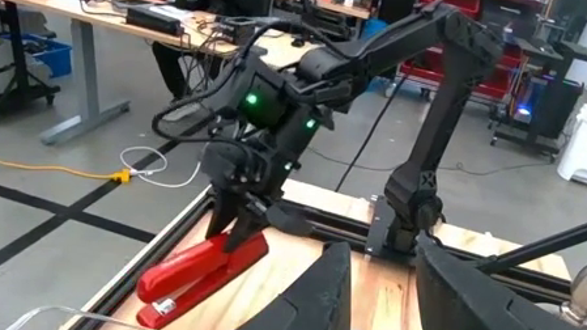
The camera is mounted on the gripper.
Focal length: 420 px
What distance separates the point at (469, 94) from the camera?
approx. 0.63 m

distance camera the point at (134, 312)
approx. 0.59 m

What depth would a depth sensor at the camera report for the point at (123, 42)?
approx. 4.68 m

What's the as-the-crow-flies distance from the point at (123, 42) to the point at (469, 94)?
approx. 4.66 m

Which of these is closer to the viewer: the point at (506, 119) or the point at (561, 164)?
the point at (561, 164)

which of the point at (403, 242) and the point at (382, 169) does the camera see from farther away
the point at (382, 169)

